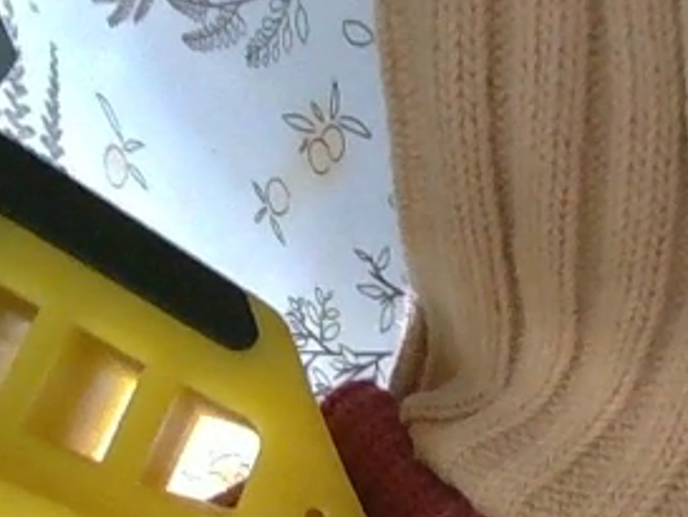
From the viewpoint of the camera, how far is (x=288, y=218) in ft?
0.506

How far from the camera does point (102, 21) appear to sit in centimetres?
19.3

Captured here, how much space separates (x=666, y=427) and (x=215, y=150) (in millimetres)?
106

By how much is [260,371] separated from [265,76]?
6.6 centimetres

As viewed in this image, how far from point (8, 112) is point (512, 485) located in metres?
0.173

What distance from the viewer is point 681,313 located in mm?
77

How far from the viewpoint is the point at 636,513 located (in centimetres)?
8.0

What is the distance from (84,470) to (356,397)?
0.120 feet

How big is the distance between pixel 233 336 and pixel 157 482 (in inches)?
0.62

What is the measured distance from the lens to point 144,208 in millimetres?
191

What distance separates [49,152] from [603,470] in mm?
164

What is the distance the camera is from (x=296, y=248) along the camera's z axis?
6.07 inches

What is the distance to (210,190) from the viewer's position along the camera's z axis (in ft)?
0.562

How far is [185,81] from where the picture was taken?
6.81 inches

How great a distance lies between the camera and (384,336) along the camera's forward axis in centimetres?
13.9

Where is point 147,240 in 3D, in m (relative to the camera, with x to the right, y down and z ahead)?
(-0.018, -0.001, 0.097)

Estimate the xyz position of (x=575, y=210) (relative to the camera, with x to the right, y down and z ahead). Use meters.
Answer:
(0.020, -0.004, 0.083)

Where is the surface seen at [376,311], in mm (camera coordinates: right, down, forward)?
(5, 8, 140)
